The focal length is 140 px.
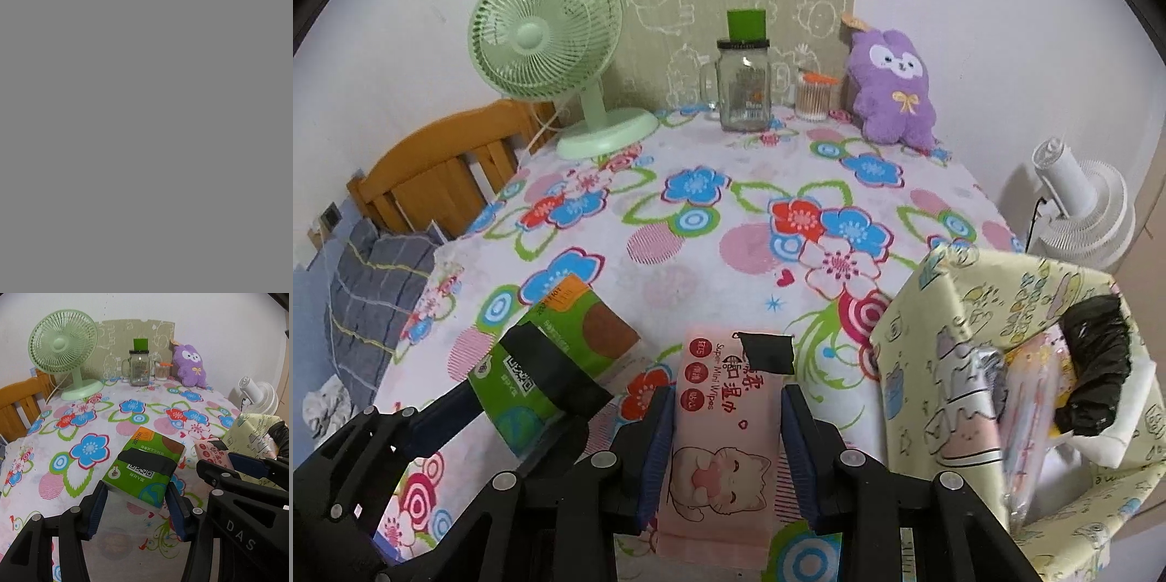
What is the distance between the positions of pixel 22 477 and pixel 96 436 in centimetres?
19.2

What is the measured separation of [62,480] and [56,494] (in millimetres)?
29

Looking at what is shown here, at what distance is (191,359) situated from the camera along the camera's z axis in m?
0.483

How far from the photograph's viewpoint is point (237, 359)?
589 mm

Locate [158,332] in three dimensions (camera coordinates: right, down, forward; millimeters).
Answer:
(70, -467, 473)

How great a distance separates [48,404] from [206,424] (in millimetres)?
535

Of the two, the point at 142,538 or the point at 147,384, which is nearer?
the point at 142,538

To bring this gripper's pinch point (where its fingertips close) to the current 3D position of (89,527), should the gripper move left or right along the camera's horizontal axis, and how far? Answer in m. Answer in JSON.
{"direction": "left", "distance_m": 0.022}

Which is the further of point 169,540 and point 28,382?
point 28,382

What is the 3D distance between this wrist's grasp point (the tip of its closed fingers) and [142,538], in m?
0.084

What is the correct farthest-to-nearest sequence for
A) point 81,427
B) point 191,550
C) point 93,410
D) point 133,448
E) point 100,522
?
point 93,410, point 81,427, point 100,522, point 133,448, point 191,550

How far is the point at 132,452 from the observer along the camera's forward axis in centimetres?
12.3

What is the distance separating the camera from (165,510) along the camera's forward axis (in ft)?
0.558

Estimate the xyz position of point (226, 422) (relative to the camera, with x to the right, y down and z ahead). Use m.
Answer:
(0.234, -0.045, 0.338)

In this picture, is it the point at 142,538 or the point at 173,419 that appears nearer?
the point at 142,538

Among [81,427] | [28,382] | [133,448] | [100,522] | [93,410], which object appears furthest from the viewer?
[28,382]

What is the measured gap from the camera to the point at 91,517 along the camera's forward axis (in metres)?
0.067

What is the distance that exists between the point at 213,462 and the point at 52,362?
0.440 m

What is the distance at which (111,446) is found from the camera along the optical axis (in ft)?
0.853

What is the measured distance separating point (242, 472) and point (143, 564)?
15.7cm

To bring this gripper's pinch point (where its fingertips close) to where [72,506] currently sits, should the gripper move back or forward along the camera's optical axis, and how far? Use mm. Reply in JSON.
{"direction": "forward", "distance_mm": 38}

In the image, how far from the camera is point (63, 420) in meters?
0.329

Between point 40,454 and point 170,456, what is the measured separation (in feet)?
0.911

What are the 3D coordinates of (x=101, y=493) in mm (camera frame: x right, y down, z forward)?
(-32, 42, 94)

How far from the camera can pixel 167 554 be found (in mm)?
123

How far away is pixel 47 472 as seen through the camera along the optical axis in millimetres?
205

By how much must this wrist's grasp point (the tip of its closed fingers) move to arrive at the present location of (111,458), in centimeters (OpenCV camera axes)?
(-5.0, -0.8, 11.1)
